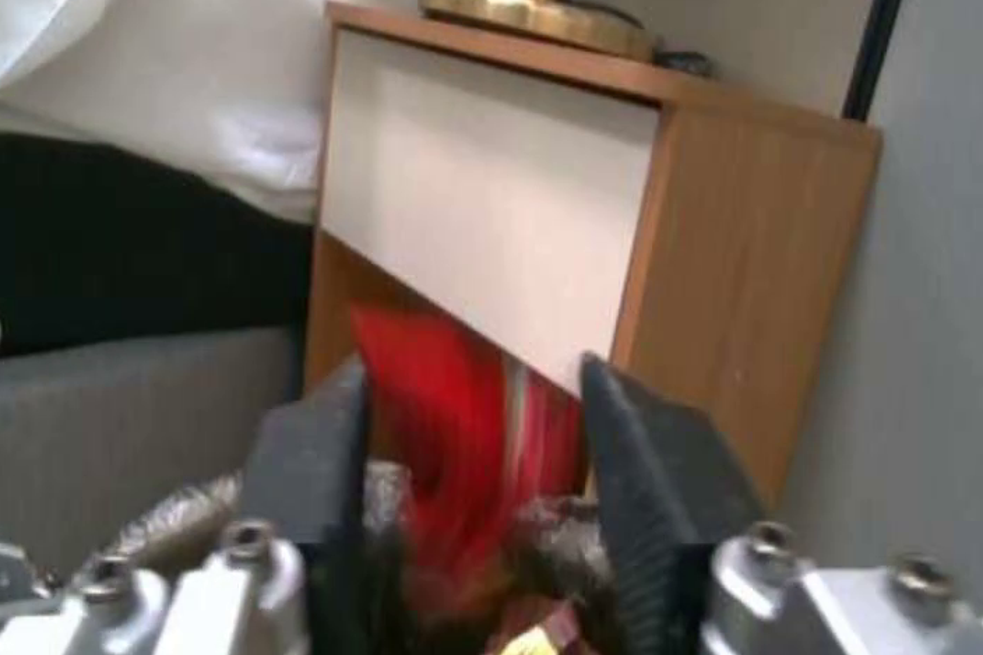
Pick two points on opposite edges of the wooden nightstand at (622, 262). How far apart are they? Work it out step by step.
True size: about 47.2 cm
Endpoints: (322, 184), (829, 316)
Size in the image = sqrt((829 - 322)^2 + (316 - 184)^2) = 524 px
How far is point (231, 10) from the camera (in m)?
0.611
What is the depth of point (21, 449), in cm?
58.0
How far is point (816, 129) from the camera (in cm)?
48.6
